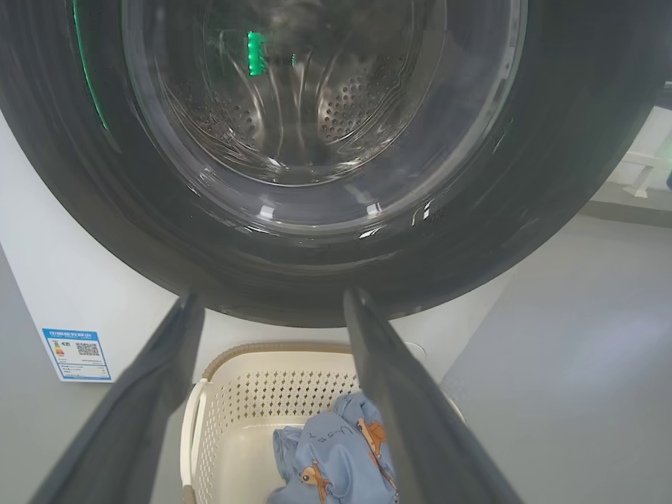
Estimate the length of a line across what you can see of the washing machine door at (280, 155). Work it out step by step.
Physical size ~ 47.1 cm
Opposite edges: (26, 155), (622, 155)
Size in pixels = 622 - 26 = 596 px
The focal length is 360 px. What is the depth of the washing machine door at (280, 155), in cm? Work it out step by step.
Distance = focal length * physical size / size in pixels = 360 * 47.1 / 596 = 28.4 cm
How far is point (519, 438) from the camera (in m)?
0.521
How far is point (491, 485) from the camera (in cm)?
5.8
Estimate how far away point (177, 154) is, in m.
0.322
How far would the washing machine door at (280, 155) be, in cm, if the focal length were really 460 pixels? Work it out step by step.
Distance = focal length * physical size / size in pixels = 460 * 47.1 / 596 = 36.4 cm
